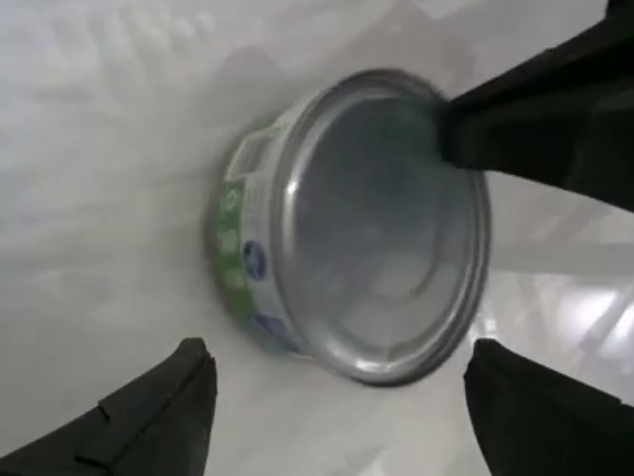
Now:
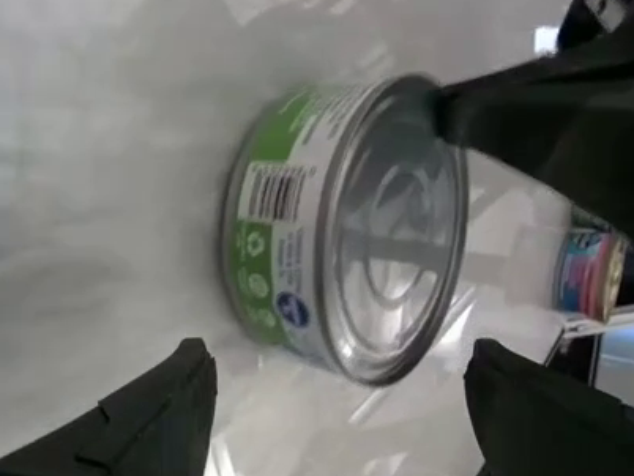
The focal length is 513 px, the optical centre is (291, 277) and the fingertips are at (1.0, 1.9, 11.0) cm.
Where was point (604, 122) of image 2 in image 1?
[628, 121]
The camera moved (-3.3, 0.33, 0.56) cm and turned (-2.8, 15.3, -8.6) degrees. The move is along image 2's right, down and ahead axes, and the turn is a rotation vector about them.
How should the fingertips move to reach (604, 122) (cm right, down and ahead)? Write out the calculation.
In image 1: (628, 121)
Lens distortion: small
Corrected for the turn = (628, 121) rotated by (2.8, -15.3, 8.6) degrees = (479, 152)
Disparity in x = 479 − 604 = -125 px
Pixels from centre = 479 − 291 = 188 px
Depth = (focal length × move right − pixels from centre × move ahead) / disparity = (513 × (-3.3) − 188 × 0.56) / (-125) = (-1692.9 − 105.28) / (-125) = -1798.18 / (-125) = 14.4 cm
Right of the camera = (x − centre x) × depth / focal length = (604 − 291) × 14.4 / 513 = 8.8 cm
Down from the camera = (y − centre y) × depth / focal length = (122 − 277) × 14.4 / 513 = -4.4 cm
From the fingertips = (right, down, depth) − fingertips = (8.8, -4.4, 14.4) − (1.0, 1.9, 11.0) = (7.8, -6.3, 3.4) cm
Between the fingers? no
